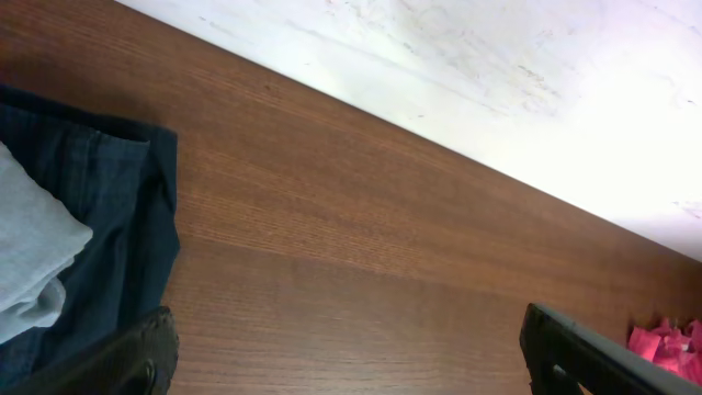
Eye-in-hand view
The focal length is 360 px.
- Where does the grey cloth at (45, 236) sit, left or right, with respect to the gripper?
- Left.
- Suppose you drive the end effector forward by 3 cm. Would you still come up short of the grey cloth at (45, 236)? (yes/no)
- Yes.
